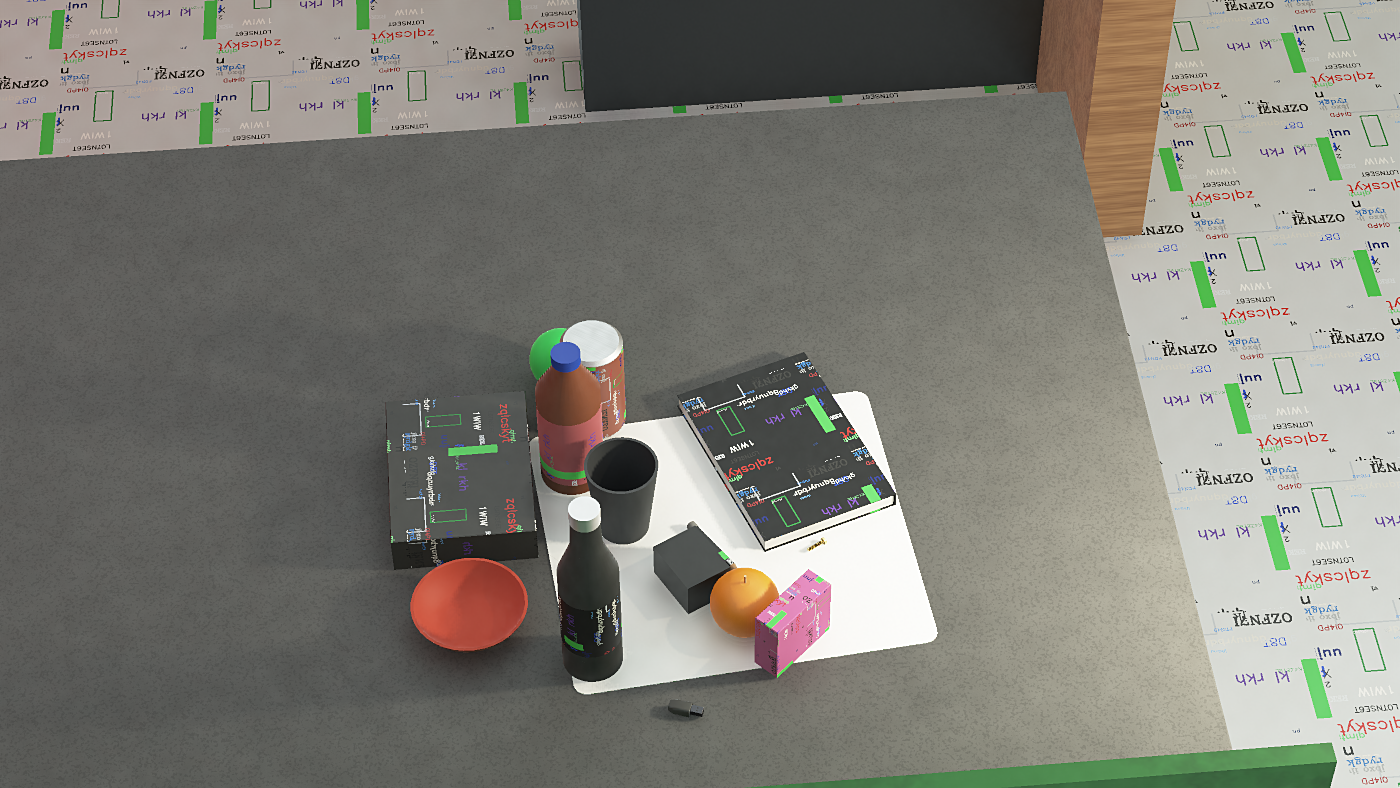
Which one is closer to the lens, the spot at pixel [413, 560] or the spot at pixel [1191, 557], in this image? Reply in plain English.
Between the spot at pixel [413, 560] and the spot at pixel [1191, 557], the one closer to the camera is the spot at pixel [413, 560].
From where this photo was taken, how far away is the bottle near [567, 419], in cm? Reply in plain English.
The bottle near [567, 419] lies at roughly 296 cm from the camera.
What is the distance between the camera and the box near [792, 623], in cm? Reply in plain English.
The box near [792, 623] lies at roughly 285 cm from the camera.
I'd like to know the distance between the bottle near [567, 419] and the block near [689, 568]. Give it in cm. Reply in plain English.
A straight line from the bottle near [567, 419] to the block near [689, 568] would be 20 cm long.
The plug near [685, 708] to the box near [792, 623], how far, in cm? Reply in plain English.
distance from the plug near [685, 708] to the box near [792, 623] is roughly 13 cm
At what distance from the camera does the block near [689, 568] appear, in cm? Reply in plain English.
The z-distance from the camera to the block near [689, 568] is 293 cm.
